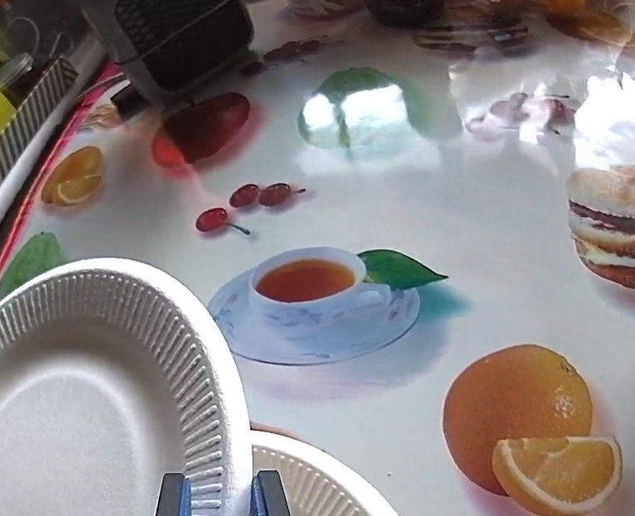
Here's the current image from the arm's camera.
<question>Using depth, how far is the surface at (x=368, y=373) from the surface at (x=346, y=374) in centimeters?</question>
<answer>approx. 1.0 cm</answer>
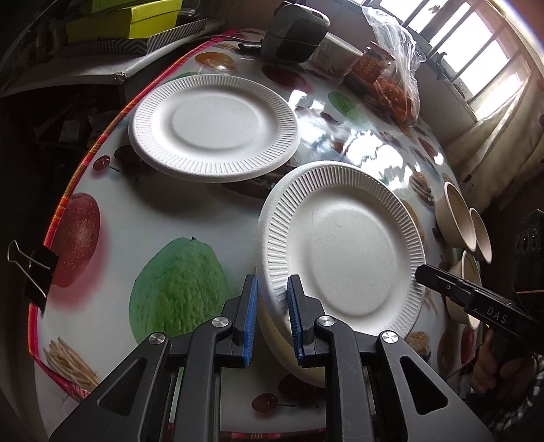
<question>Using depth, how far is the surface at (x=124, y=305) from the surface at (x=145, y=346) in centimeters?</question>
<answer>approx. 7.7 cm</answer>
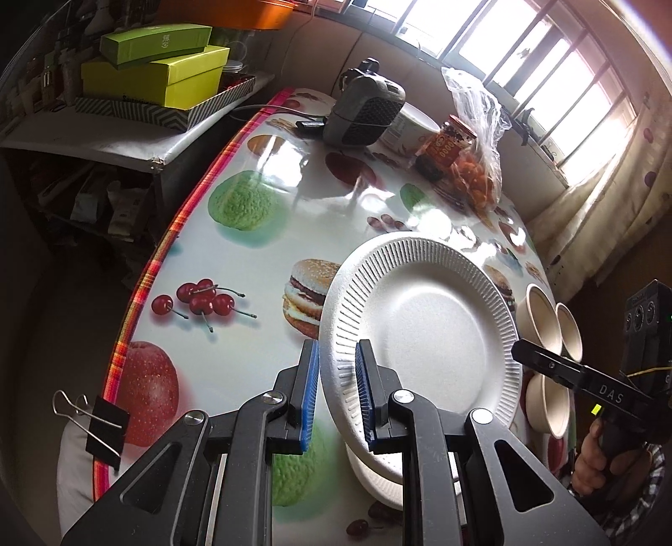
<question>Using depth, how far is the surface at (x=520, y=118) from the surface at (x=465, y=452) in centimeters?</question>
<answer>approx. 89.8 cm</answer>
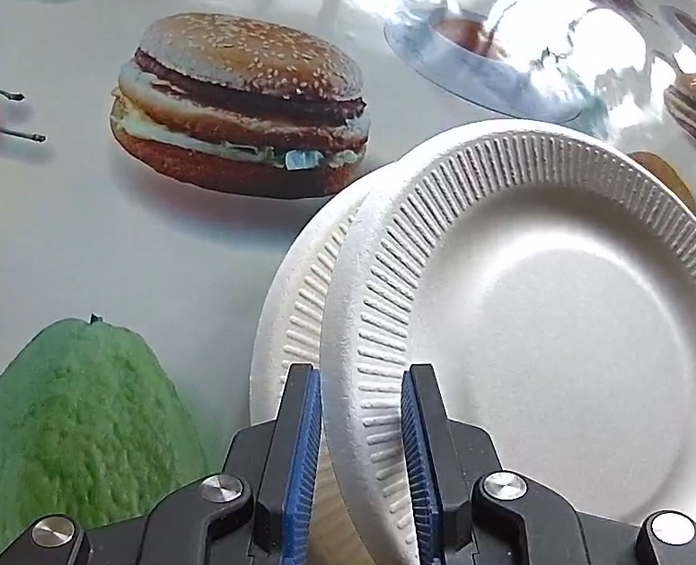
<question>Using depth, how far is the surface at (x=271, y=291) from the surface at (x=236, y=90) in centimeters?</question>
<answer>approx. 8.2 cm</answer>
